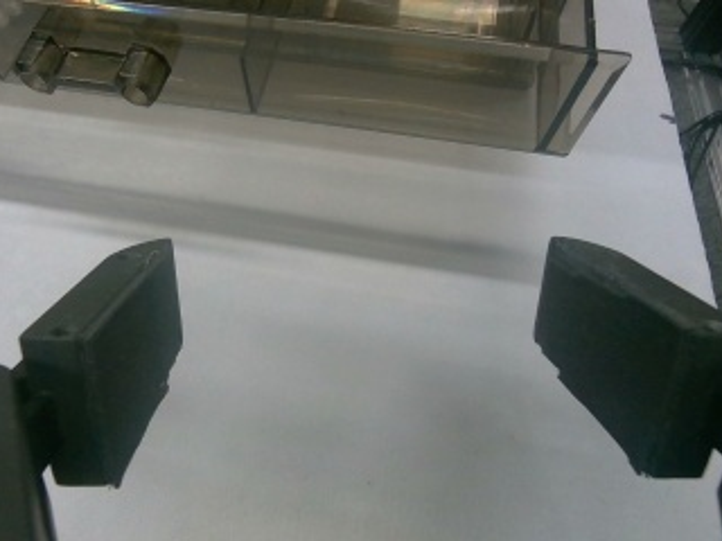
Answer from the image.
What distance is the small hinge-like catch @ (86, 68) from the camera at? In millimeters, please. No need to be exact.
112

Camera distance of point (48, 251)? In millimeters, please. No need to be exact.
141

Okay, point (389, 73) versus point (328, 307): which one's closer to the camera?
point (389, 73)

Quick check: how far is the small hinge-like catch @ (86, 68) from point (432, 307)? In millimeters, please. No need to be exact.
108

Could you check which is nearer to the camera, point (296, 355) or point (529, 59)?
point (529, 59)

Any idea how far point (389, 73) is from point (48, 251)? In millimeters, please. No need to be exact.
112

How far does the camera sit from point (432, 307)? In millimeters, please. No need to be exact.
141

